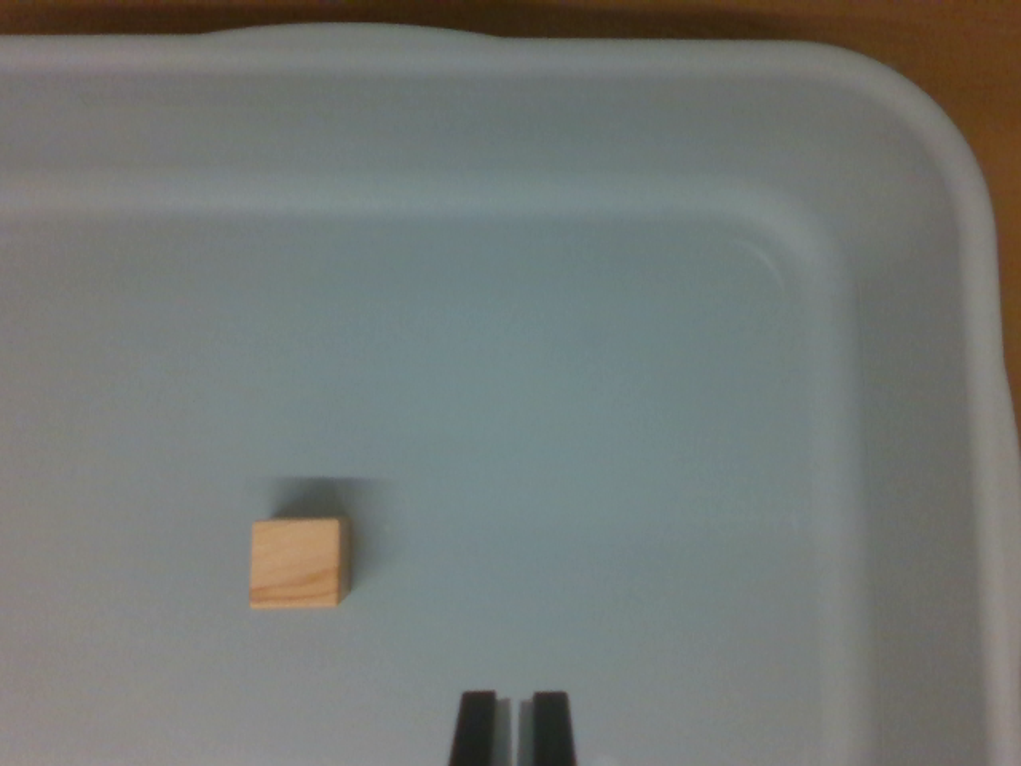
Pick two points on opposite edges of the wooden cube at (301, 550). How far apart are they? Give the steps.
Physical span ≈ 4.5 cm
Edges: (301, 517), (301, 607)
Span in the image = 607 − 517 = 90 px
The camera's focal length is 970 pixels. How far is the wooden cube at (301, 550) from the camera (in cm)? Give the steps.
Distance = focal length × physical span ÷ span in the image = 970 × 4.5 ÷ 90 = 48.5 cm
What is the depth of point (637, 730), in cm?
53.5
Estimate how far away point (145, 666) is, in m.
0.526
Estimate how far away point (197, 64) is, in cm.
45.5
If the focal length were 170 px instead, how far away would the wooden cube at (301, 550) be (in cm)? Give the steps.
Distance = focal length × physical span ÷ span in the image = 170 × 4.5 ÷ 90 = 8.5 cm
